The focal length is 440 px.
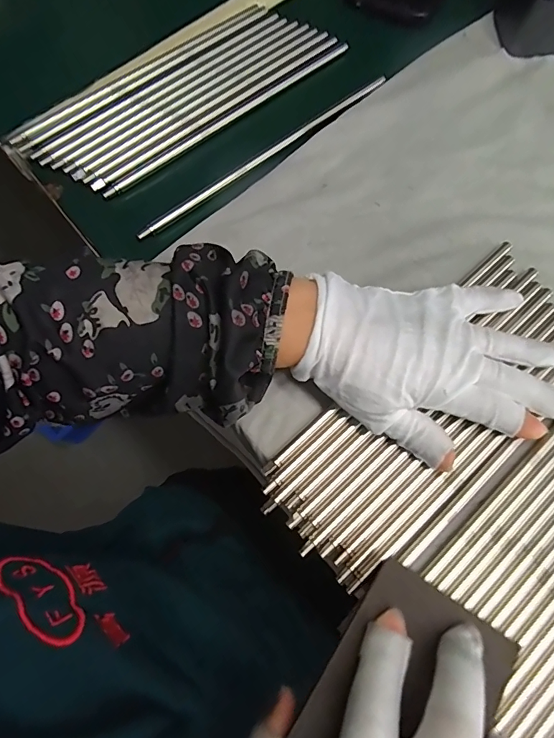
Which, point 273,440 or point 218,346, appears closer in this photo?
point 218,346

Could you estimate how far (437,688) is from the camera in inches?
6.80

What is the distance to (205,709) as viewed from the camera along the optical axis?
0.21 m

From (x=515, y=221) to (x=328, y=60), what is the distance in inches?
7.81

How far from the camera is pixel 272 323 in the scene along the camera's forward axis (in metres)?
0.23

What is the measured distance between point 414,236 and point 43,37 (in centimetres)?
44.5

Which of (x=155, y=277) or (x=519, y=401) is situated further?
(x=519, y=401)

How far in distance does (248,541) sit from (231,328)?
0.28 m

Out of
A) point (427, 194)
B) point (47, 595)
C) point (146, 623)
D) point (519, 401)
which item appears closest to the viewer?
point (47, 595)

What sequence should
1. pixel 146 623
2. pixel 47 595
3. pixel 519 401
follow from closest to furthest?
pixel 47 595 < pixel 146 623 < pixel 519 401

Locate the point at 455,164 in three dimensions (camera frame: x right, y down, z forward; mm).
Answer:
(132, -152, 324)

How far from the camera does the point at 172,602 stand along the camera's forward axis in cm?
26.6

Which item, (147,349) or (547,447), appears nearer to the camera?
(147,349)

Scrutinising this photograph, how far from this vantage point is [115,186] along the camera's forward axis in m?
0.31

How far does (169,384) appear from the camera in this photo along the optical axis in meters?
0.24

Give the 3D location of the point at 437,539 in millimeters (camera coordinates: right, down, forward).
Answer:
(91, 97, 248)

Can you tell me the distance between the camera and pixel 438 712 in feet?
0.54

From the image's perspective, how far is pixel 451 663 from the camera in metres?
0.18

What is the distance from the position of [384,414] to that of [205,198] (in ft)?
0.65

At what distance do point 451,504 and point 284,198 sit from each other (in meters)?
0.23

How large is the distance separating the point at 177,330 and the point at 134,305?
0.02 metres

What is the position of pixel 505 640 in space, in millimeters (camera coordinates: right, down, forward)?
(106, 126, 203)

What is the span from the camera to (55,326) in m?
0.21
